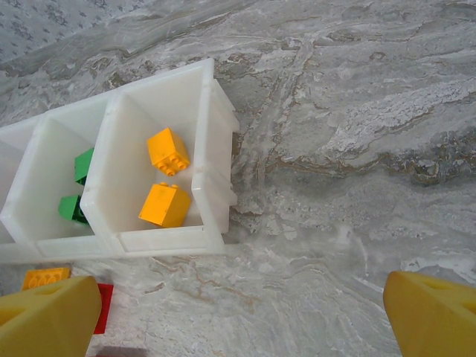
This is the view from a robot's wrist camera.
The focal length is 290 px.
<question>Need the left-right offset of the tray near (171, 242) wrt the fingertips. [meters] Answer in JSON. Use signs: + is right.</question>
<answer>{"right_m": -0.061}</answer>
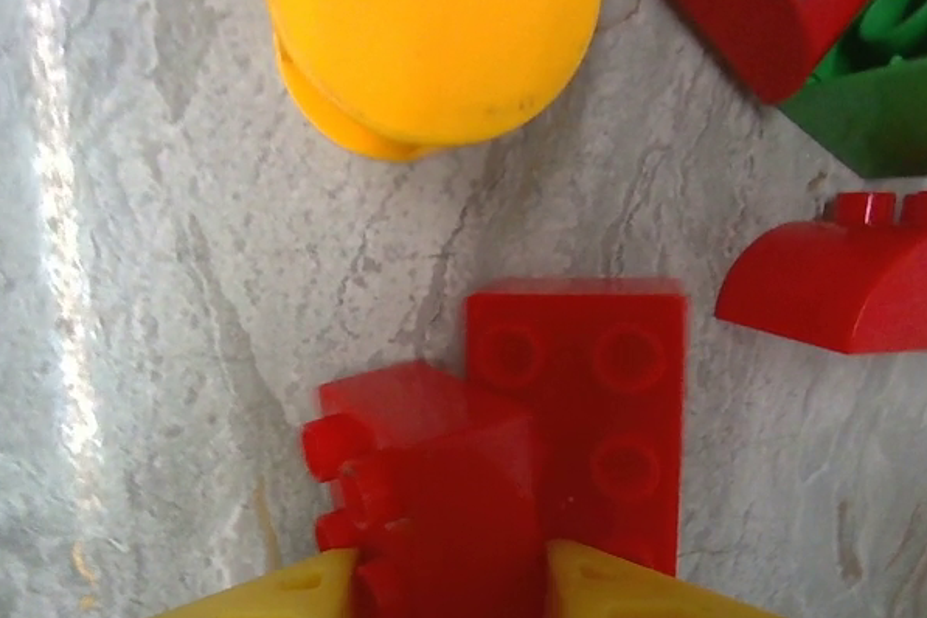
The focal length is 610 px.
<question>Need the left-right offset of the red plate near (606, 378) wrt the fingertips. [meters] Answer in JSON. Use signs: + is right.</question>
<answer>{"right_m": 0.024}</answer>
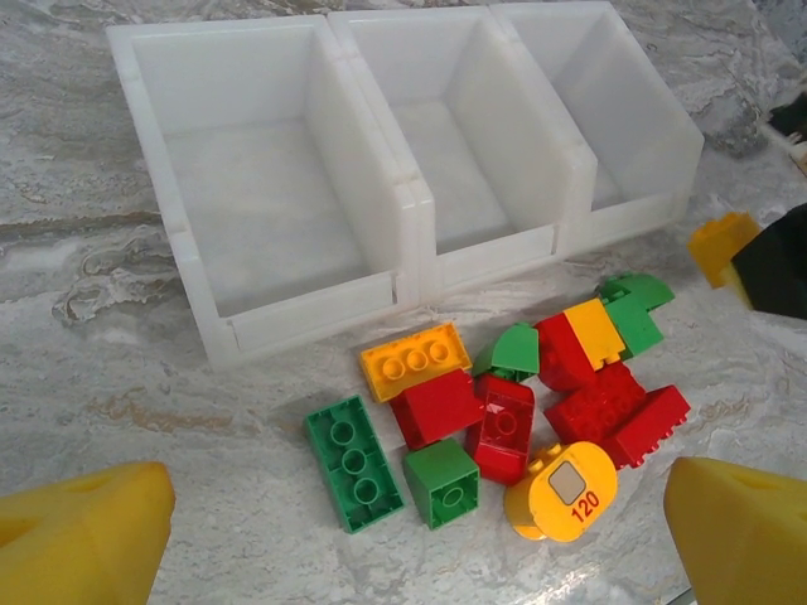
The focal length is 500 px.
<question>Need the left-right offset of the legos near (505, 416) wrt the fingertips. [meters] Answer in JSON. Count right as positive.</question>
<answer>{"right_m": 0.053}</answer>
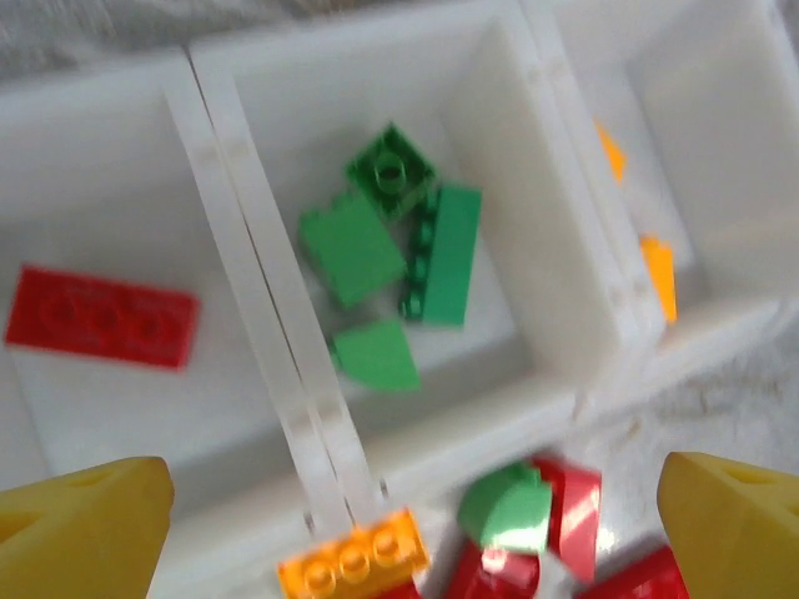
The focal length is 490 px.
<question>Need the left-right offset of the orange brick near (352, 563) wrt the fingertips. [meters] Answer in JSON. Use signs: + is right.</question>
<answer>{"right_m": -0.026}</answer>
